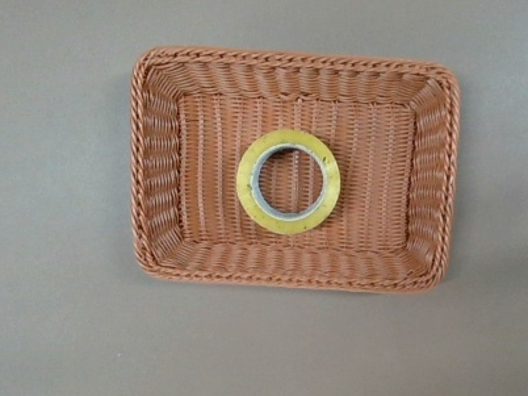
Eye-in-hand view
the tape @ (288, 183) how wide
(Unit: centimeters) 11.1
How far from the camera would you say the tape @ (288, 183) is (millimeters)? 602
